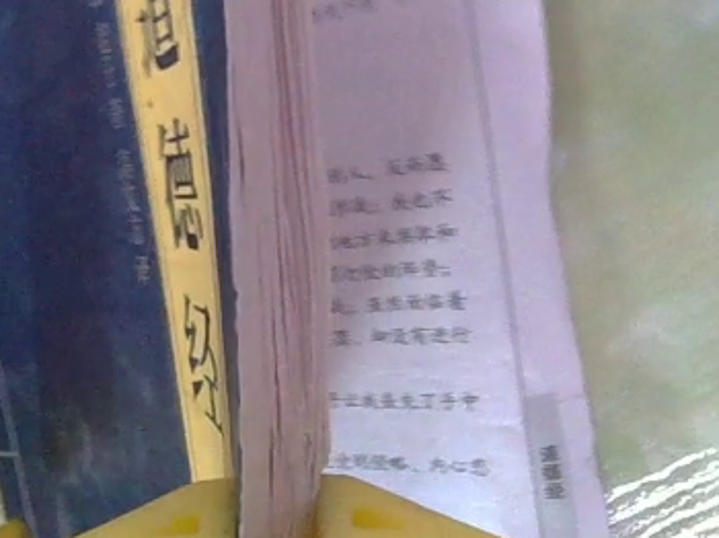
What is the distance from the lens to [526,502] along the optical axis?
15.6cm

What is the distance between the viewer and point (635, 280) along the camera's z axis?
142 mm

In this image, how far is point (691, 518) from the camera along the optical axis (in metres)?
0.149

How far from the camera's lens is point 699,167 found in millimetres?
136

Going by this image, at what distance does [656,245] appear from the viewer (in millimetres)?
140

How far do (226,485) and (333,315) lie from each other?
7.1cm

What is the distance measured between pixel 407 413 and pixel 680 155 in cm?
6.7

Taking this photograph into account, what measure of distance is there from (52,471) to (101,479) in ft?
0.049

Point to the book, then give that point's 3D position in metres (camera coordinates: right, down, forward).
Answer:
[70,224], at (-0.061, -0.009, 0.163)

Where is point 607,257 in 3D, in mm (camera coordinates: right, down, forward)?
(42, -2, 142)

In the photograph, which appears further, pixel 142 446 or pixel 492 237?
pixel 142 446

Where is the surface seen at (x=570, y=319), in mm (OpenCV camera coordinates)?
(36, 8, 146)

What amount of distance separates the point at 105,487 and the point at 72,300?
42 mm

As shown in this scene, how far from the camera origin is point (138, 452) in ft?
0.550

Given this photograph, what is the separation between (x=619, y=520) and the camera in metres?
0.152

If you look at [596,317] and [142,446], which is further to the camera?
[142,446]

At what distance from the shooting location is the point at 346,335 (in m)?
0.157
